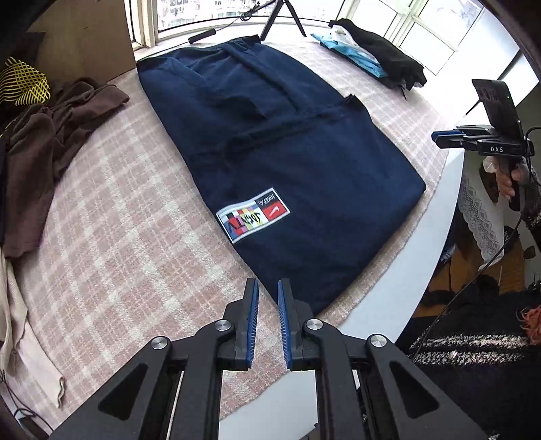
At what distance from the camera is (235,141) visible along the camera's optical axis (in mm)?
208

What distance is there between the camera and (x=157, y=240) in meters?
0.17

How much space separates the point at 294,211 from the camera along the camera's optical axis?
0.629 feet

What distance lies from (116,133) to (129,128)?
0.02 meters

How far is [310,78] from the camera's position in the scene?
11.45 inches

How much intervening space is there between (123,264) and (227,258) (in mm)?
99

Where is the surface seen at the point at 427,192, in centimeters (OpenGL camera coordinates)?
(26.4, 6.3, -26.7)

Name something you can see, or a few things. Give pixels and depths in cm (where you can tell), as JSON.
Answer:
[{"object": "white round table", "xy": [399, 277], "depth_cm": 20.3}, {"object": "folded navy blue garment", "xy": [270, 162], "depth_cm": 20.7}, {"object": "black tripod", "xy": [273, 20]}, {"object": "crumpled brown fabric garment", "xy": [51, 142]}]

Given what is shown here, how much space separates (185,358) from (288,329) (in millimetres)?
43

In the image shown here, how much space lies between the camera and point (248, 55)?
0.30 m

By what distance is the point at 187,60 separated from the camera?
0.27 meters

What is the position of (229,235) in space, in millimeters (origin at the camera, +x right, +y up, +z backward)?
(-33, -4, -179)

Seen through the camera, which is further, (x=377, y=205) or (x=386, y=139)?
(x=386, y=139)

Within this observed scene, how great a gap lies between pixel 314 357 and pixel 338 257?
0.13 m

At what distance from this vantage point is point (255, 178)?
0.646 feet

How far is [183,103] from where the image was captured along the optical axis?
21.0 centimetres

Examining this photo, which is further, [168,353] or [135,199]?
[135,199]

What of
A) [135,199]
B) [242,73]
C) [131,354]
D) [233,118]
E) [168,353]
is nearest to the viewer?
[168,353]
